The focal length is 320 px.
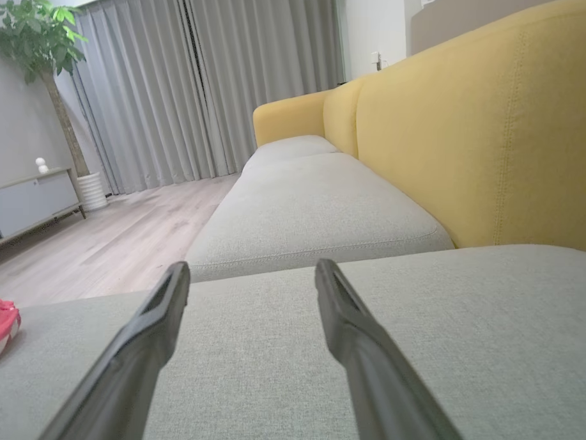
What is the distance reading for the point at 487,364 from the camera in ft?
0.838

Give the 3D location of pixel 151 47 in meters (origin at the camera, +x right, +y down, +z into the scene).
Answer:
(-1.516, -1.856, 3.313)

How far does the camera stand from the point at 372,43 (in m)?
2.233

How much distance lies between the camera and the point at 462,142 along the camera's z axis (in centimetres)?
61.8

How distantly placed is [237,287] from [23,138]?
10.610ft

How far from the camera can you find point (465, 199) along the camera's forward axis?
2.041 feet

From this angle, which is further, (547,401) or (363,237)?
(363,237)

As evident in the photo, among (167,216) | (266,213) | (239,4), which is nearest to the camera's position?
(266,213)

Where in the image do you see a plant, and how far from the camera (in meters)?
(44, 47), 2.577 meters

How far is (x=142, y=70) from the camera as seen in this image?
3377 mm

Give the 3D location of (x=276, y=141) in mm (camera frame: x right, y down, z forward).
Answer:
(-142, -625, 2593)

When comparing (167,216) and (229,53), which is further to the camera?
(229,53)

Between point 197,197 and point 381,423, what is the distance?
286.4 cm

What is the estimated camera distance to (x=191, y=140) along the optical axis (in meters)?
3.618

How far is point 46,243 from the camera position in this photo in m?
2.144

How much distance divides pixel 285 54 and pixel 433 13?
2.285 m

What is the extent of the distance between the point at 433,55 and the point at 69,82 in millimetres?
3938

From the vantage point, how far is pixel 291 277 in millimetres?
442
